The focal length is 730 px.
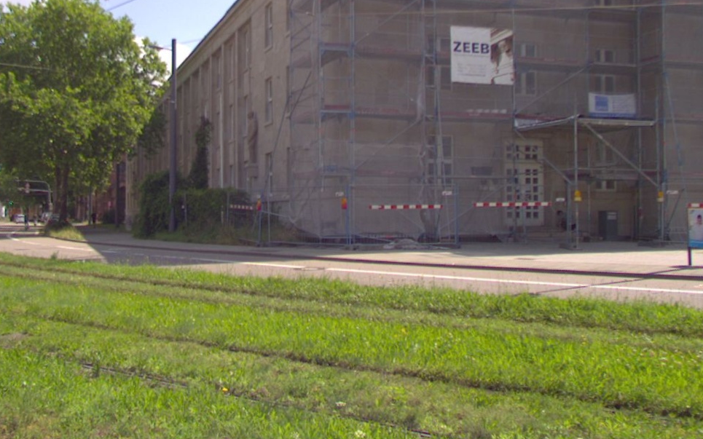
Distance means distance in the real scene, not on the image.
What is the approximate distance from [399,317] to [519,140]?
19891 millimetres

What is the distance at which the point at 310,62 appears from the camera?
24124mm

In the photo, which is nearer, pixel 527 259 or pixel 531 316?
pixel 531 316

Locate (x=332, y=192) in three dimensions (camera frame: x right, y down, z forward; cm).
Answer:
(-75, -98, 2704)

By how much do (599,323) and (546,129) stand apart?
17.0m

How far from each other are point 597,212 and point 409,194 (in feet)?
26.3

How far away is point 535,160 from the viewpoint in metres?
29.3

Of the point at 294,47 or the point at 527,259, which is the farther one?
the point at 294,47

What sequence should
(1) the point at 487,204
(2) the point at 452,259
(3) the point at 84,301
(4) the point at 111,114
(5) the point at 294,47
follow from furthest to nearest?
(4) the point at 111,114 > (5) the point at 294,47 > (1) the point at 487,204 > (2) the point at 452,259 > (3) the point at 84,301

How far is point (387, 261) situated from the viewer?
1976cm

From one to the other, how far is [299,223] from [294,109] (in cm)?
403

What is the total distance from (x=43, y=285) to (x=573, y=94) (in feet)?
73.5

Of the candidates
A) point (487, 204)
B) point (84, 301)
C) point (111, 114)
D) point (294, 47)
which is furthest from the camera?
point (111, 114)

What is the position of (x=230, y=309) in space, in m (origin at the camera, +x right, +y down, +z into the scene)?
(-1.68, 1.22, 9.98)

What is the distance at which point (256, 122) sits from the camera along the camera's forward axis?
118 ft

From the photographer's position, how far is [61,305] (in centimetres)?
1061

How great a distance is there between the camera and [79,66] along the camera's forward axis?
45.2m

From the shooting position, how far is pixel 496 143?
26601 mm

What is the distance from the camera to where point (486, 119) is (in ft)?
85.8

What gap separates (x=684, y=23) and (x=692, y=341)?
2445 cm

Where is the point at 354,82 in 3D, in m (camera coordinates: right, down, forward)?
(0.06, -4.37, 24.07)

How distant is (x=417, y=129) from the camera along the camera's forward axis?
26.1 m

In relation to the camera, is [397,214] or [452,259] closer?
[452,259]
